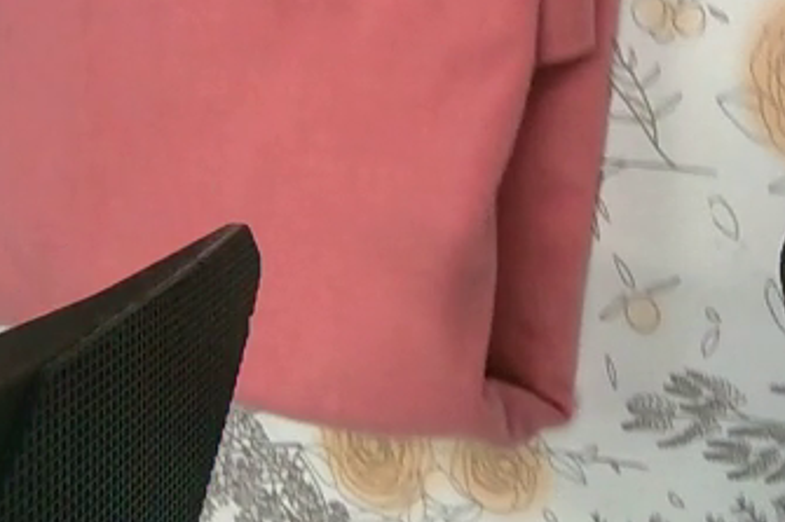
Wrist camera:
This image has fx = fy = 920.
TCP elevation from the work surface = 9 centimetres
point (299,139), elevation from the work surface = 3 centimetres
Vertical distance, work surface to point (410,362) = 4 centimetres
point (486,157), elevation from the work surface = 4 centimetres
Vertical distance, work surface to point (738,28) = 0 centimetres
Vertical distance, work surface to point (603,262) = 0 centimetres
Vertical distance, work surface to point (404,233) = 4 centimetres
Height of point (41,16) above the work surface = 3 centimetres
